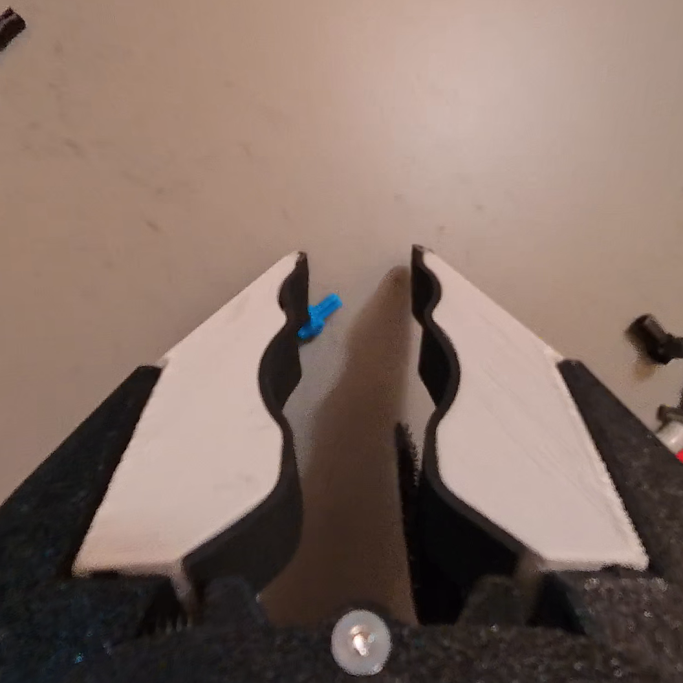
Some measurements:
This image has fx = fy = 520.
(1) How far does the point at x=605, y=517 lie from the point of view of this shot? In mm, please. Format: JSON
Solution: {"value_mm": 67}
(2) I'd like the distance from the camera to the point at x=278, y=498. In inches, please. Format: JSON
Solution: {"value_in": 2.8}
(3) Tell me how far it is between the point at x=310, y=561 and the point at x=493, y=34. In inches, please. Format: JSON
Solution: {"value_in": 6.8}
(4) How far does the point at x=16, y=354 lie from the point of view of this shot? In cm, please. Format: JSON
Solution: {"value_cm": 15.0}
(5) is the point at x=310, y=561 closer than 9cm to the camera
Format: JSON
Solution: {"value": false}
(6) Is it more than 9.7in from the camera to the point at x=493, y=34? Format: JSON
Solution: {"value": false}
